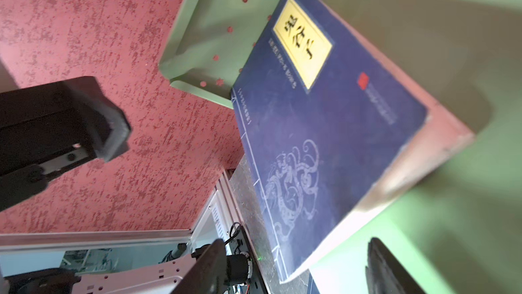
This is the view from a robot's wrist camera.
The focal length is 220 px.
(1) In the frame, are the jaws right or left of the book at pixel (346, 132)?
Solution: left
(2) Should the book go down or up in the frame in order to reach the yellow title label?
Solution: up
